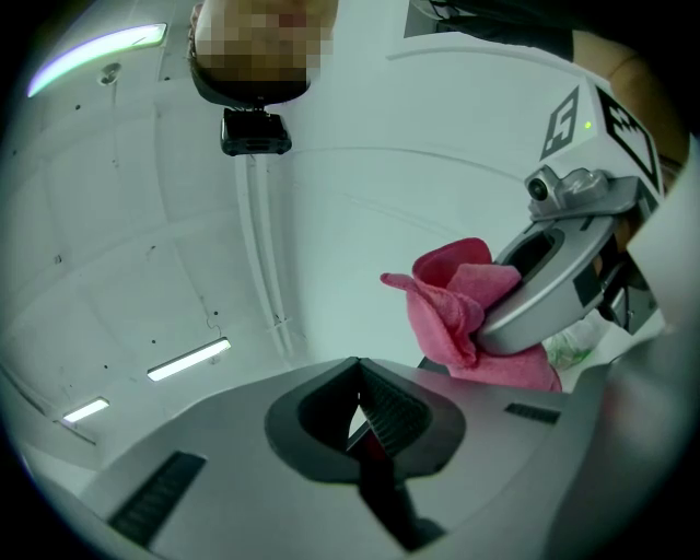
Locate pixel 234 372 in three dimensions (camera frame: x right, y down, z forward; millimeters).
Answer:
(-2033, 1588, 2270)

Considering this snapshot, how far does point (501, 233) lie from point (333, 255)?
1.079 metres

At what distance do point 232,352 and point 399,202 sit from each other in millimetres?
3106

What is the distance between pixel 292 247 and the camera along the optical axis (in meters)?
1.778

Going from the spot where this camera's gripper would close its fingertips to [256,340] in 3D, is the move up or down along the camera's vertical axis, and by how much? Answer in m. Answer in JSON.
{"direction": "down", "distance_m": 0.987}

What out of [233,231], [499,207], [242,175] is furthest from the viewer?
[233,231]

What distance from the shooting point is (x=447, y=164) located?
0.513m

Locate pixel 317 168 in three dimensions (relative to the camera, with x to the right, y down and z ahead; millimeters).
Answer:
(-252, -802, 1043)

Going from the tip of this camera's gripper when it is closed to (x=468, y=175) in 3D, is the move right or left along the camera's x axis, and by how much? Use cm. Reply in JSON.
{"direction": "right", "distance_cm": 42.2}

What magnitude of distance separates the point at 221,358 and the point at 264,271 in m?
1.808

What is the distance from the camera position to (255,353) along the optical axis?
2.549 meters

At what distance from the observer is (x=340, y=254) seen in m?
1.222

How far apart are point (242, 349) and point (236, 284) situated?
48.28 inches

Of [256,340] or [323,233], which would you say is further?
[256,340]

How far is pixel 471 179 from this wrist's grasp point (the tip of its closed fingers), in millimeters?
710

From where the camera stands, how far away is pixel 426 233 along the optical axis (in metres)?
0.706

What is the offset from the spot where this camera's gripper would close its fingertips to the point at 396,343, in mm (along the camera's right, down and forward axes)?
(310, 412, 1032)

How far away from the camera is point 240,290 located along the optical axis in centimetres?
201.6

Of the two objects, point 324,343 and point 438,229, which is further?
point 324,343

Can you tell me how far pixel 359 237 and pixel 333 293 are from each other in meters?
0.666

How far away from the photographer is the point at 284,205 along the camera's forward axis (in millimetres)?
1562

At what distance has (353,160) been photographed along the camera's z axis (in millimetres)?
814

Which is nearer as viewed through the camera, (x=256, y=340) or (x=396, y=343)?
(x=396, y=343)

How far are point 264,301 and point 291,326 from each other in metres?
0.977

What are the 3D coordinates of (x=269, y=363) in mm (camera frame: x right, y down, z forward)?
(-1549, 1555, 2700)

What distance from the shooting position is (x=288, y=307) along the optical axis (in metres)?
2.486

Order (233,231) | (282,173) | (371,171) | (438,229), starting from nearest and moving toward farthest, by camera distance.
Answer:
(438,229)
(371,171)
(282,173)
(233,231)
